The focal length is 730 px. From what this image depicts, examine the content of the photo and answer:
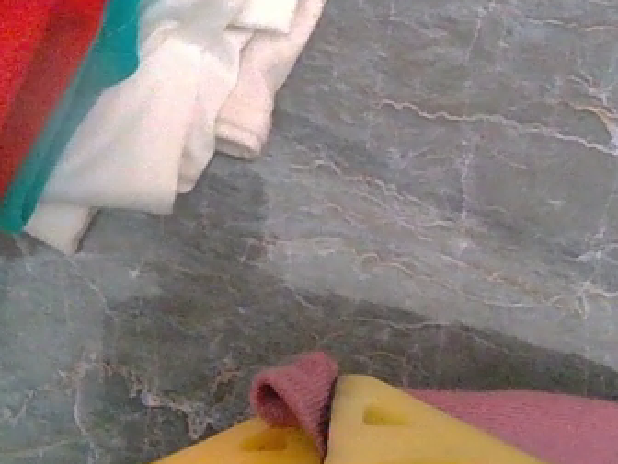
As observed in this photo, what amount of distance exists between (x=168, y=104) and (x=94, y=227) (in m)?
0.039

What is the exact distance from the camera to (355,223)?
0.193 meters

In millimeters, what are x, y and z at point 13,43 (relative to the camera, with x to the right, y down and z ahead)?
(-51, -32, 122)

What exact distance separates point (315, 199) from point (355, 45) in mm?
43

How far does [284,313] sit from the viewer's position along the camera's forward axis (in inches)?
7.50

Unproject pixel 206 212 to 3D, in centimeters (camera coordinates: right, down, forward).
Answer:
(-2.6, -0.5, 18.7)

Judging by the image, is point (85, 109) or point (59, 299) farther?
point (59, 299)

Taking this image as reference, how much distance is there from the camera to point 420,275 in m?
0.195

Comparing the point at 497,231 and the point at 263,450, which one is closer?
the point at 263,450

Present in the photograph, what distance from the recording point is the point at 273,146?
0.620 ft

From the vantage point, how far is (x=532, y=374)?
0.200 metres

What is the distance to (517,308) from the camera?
199 millimetres

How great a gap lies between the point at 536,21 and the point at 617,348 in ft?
0.308

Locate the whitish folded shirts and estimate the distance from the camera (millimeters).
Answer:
(232, 24), 168 millimeters

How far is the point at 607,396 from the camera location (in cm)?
20.4

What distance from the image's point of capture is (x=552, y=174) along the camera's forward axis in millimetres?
200

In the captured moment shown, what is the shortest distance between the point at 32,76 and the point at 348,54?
0.088 meters

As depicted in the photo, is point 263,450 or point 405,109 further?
point 405,109
